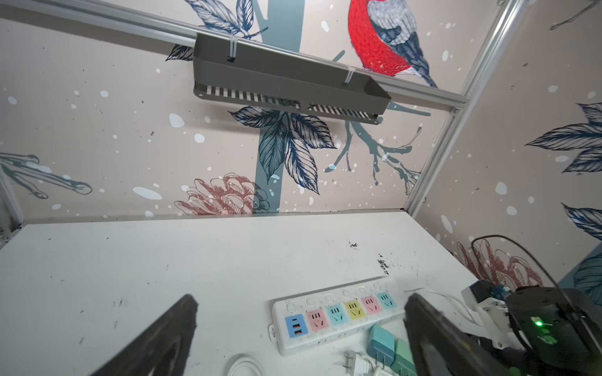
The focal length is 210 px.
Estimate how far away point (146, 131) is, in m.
0.498
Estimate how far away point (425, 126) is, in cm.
73.3
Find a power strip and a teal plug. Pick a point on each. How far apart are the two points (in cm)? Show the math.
Power strip: pixel (314, 319), depth ≈ 38.9 cm
Teal plug: pixel (381, 342), depth ≈ 38.1 cm
Gap across the image ≈ 12.5 cm
Depth gap = 38.9 − 38.1 = 0.8 cm
Total distance = √(gap across the image² + depth gap²) = √(12.5² + 0.8²) = 12.5 cm
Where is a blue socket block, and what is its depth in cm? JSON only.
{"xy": [295, 323], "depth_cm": 37.6}
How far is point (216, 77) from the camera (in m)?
0.345
